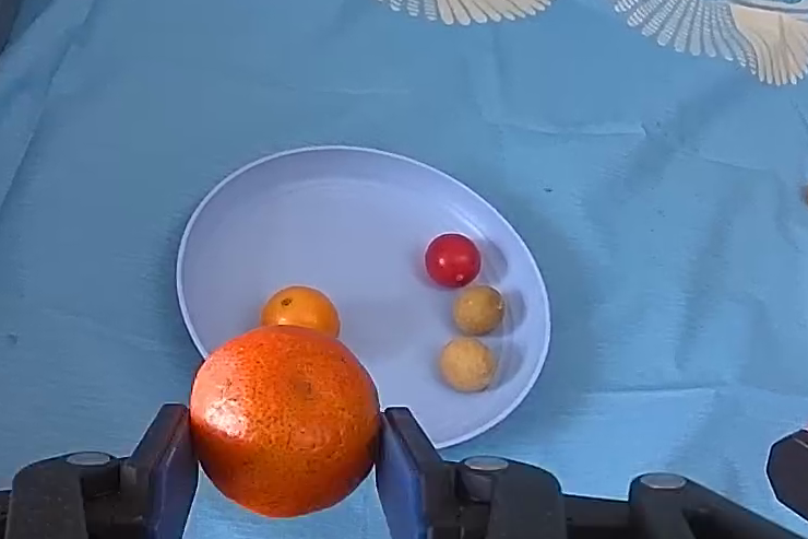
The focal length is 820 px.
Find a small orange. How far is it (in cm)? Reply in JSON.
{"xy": [298, 300], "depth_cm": 37.6}
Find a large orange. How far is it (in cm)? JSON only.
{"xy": [286, 408], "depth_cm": 13.0}
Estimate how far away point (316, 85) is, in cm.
53.1
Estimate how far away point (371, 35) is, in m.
0.573
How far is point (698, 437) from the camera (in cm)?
38.7
